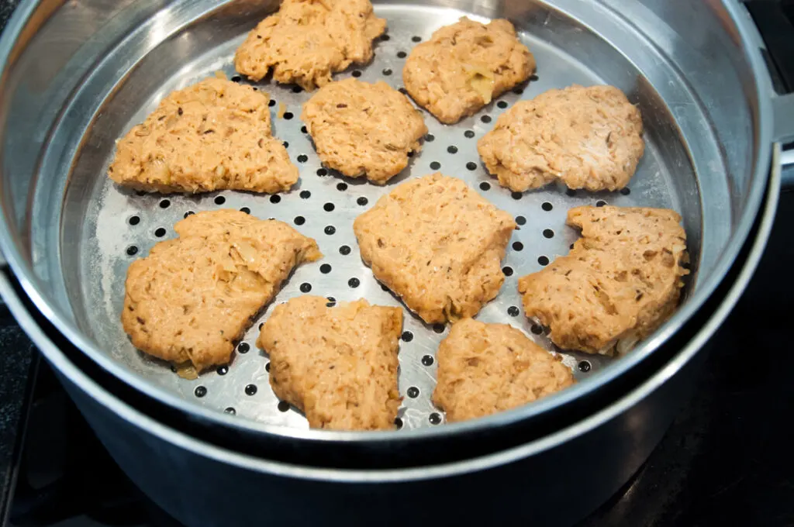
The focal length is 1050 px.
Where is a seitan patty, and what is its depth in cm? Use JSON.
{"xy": [208, 284], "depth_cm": 39.4}
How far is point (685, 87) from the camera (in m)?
0.44
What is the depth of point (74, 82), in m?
0.43
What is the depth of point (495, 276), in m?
0.40
